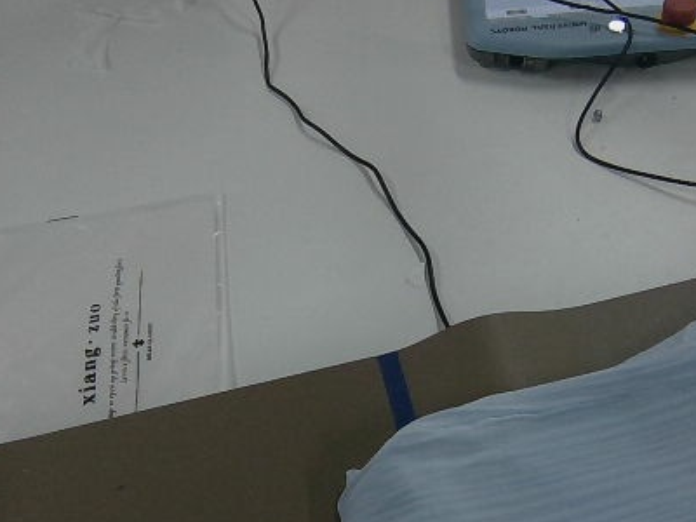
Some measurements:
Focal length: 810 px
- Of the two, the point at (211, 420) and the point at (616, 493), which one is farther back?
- The point at (211, 420) lies farther out.
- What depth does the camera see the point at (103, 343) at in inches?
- Around 21.9 in.
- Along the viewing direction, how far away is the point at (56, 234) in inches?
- I'd estimate 25.0 in.
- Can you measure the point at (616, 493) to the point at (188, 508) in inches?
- I'd say 7.4 in.
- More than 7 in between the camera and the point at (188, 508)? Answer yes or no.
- Yes
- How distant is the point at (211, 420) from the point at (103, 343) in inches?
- Around 7.8 in, point to point.
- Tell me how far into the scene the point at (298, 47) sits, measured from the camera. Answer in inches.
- Around 30.1 in.
